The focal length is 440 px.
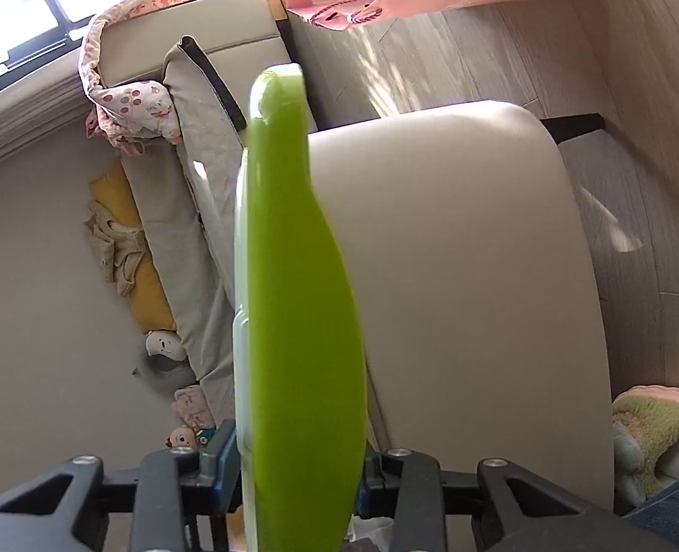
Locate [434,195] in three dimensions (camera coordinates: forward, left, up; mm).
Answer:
(307, -68, 57)

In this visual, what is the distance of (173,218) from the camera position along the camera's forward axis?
165.7 centimetres

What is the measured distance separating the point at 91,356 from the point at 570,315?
6.566 feet

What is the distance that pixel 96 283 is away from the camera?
5.868ft

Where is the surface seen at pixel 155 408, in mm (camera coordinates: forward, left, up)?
(1868, 851, -603)

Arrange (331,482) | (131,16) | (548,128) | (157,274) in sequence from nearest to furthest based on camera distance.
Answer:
1. (331,482)
2. (548,128)
3. (131,16)
4. (157,274)

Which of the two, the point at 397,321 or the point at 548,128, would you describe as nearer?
the point at 397,321

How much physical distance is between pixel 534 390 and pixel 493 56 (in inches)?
17.78

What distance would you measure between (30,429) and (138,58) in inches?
70.84

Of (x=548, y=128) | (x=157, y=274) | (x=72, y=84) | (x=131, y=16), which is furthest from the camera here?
(x=157, y=274)

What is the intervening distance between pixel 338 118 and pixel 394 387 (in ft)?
3.306

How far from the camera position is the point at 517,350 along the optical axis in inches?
12.50

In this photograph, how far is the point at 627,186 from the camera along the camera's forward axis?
409 millimetres

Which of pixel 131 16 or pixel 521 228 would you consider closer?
pixel 521 228

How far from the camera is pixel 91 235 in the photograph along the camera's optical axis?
5.750 feet

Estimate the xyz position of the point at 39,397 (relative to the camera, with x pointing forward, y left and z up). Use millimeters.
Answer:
(1728, 1439, -555)

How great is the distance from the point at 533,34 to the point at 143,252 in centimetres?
162.6

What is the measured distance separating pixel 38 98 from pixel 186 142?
0.756 m

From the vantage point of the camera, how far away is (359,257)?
0.290m

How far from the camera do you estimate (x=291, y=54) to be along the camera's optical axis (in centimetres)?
123.4

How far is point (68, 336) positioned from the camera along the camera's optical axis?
1763 mm

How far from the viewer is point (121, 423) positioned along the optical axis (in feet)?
6.009

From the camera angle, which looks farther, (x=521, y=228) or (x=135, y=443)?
(x=135, y=443)
